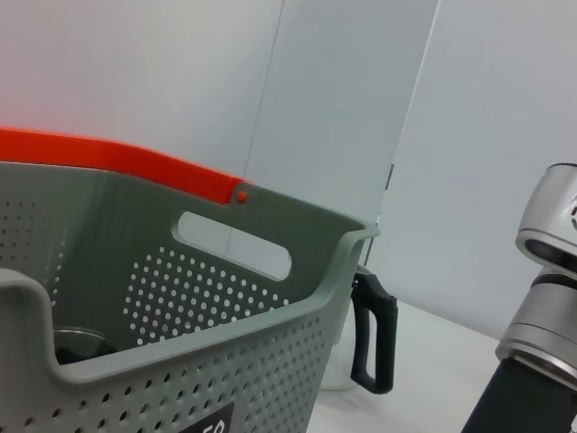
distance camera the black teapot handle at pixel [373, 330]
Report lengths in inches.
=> about 25.0 in
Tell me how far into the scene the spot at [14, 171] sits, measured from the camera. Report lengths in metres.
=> about 0.447 m
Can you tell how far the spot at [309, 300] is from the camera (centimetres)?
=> about 34.0 cm
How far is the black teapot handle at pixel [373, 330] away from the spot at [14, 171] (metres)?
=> about 0.367 m
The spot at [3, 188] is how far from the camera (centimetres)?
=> about 44.4 cm
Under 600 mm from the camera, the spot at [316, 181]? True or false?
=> false
